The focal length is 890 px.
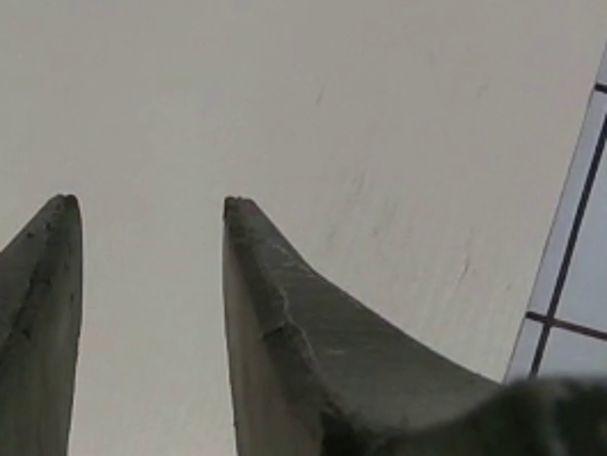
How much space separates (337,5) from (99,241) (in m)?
0.110

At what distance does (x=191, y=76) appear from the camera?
28.5cm

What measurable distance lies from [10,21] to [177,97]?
2.31 inches

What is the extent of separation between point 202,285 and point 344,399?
0.229 m

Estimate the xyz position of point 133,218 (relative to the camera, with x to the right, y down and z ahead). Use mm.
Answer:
(-55, -3, 287)

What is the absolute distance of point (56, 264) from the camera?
0.110 m

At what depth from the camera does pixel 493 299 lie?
12.82 inches

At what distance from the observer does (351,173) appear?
30.5cm

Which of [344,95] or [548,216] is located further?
[548,216]

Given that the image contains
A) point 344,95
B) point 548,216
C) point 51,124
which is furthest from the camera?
point 548,216

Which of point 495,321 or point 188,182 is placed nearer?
point 188,182

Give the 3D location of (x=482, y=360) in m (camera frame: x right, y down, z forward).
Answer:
(0.060, 0.044, 0.328)

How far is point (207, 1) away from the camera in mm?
283

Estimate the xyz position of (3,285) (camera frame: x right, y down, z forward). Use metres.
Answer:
(-0.035, 0.007, 0.102)

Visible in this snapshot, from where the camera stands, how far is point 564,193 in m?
0.327

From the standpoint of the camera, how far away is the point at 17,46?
0.881ft

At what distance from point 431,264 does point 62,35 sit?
0.479 ft

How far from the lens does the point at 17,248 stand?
11.5 cm

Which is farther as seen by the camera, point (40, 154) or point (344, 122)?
point (344, 122)

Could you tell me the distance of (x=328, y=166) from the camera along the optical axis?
0.992ft

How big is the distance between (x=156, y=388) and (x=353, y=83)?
120mm

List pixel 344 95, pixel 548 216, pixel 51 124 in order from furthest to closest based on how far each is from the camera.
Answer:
pixel 548 216, pixel 344 95, pixel 51 124

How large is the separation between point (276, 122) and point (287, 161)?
1.3cm
